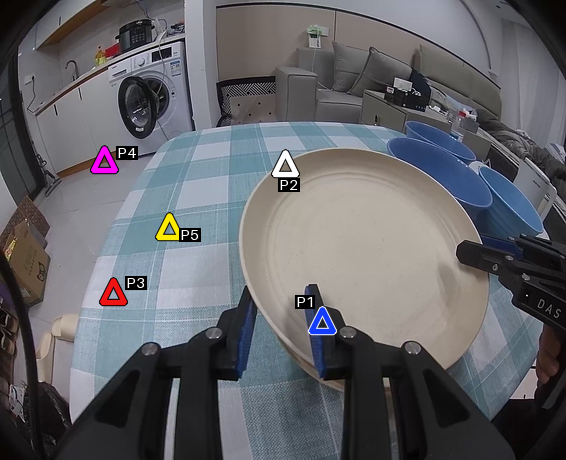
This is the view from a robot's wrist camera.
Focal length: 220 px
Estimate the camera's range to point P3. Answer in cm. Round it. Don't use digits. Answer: eighteen centimetres
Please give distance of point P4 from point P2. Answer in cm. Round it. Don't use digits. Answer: two hundred fifteen centimetres
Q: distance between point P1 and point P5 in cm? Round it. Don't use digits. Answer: twenty-four centimetres
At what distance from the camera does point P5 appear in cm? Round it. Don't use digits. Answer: twenty-five centimetres
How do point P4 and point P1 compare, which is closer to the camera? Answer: point P1
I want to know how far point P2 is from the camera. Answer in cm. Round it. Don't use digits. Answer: seventeen centimetres
